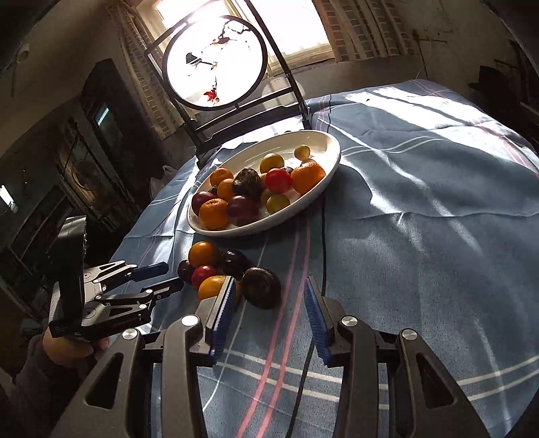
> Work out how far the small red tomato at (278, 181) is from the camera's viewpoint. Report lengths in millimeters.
Roughly 238 mm
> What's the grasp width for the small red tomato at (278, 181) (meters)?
Roughly 0.032 m
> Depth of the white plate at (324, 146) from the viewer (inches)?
Roughly 12.0 in
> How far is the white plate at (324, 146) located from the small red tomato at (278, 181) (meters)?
Roughly 0.127 m
